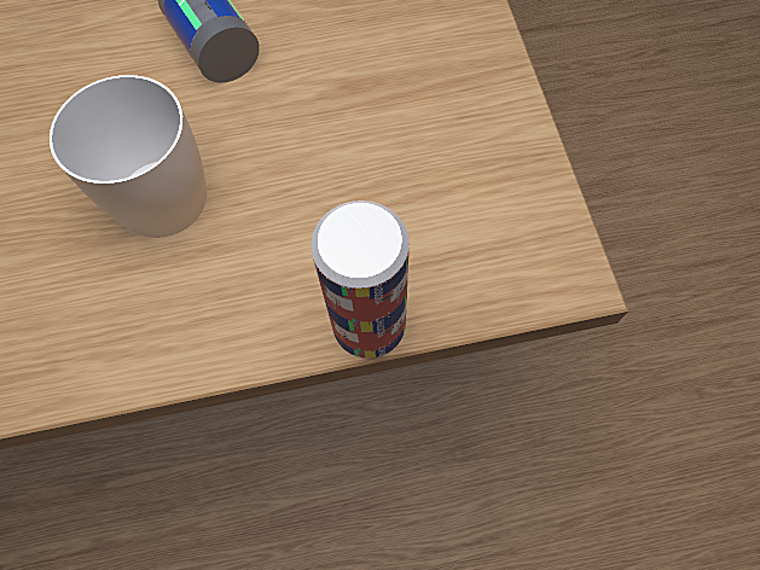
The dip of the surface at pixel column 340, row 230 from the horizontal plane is 0 degrees.
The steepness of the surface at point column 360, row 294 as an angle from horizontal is 90 degrees.
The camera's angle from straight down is 24 degrees.
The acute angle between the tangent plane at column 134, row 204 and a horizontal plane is 88 degrees.
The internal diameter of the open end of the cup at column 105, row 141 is 0.085 m.
